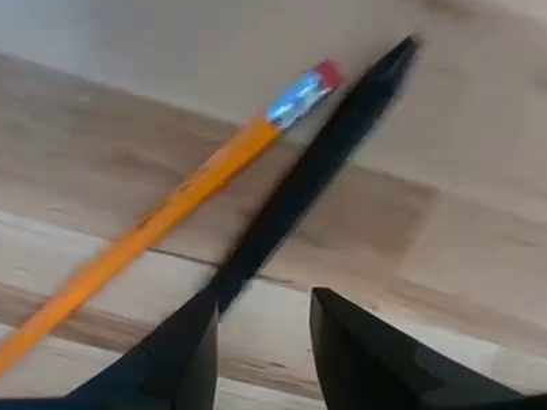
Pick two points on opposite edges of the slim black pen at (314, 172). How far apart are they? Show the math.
Physical size ≈ 1.0 cm
Endpoints: (297, 159), (328, 183)
Size in pixels = sqrt((328 - 297)^2 + (183 - 159)^2) = 39 px
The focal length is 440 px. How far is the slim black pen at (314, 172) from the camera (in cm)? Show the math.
Distance from the camera = focal length * physical size / size in pixels = 440 * 1.0 / 39 = 11.3 cm
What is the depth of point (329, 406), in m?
0.09
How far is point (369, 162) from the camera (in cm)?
11.4
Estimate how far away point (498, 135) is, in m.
0.11
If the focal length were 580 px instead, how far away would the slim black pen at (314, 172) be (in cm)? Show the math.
Distance from the camera = focal length * physical size / size in pixels = 580 * 1.0 / 39 = 14.9 cm
